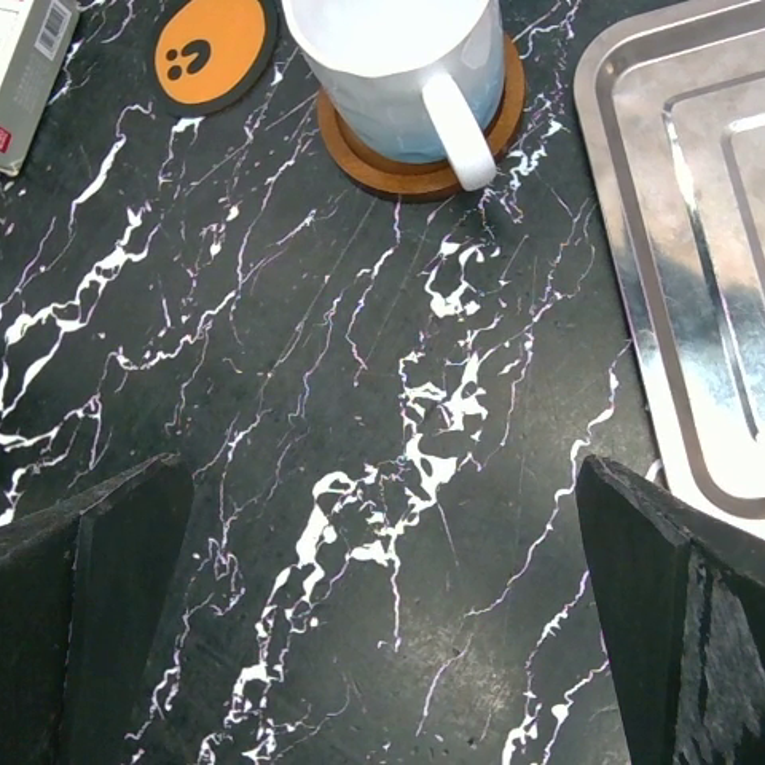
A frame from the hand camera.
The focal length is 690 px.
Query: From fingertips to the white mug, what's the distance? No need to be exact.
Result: ~192mm.
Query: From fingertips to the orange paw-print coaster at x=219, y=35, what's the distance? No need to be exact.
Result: ~354mm.
